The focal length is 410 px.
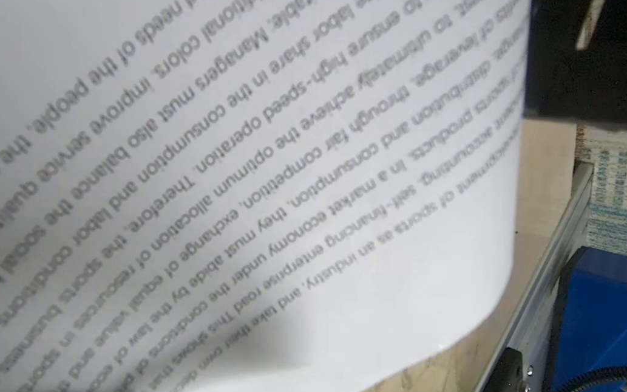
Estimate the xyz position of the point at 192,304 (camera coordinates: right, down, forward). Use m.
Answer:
(-0.027, 0.022, 0.083)

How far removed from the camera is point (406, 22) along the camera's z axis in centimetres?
8.6

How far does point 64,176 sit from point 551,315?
18.48 inches

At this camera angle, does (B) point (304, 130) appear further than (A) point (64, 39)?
Yes

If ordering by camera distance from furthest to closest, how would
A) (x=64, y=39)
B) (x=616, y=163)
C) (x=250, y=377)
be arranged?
(x=616, y=163) > (x=250, y=377) > (x=64, y=39)

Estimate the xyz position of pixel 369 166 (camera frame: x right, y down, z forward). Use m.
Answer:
(0.011, -0.006, 0.092)

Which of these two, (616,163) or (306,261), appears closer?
(306,261)

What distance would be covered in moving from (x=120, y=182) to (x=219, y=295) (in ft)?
0.11

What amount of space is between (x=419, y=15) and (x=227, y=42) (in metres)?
0.04

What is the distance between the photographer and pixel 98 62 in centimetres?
5.9

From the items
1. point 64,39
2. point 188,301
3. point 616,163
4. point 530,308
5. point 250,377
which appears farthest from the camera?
point 616,163

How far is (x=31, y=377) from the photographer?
6.2 centimetres

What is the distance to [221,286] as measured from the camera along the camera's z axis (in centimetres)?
8.7

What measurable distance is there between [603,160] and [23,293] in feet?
1.67

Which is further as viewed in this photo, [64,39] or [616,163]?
[616,163]

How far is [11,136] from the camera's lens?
2.09 inches

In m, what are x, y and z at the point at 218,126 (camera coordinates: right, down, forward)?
(-0.018, -0.012, 0.074)

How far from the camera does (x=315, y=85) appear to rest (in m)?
0.08

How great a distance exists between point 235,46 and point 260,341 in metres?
0.07

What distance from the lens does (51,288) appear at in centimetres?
6.2

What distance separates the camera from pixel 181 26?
0.07 m

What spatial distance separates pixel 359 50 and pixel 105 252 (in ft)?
0.20

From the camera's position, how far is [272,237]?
0.09 m
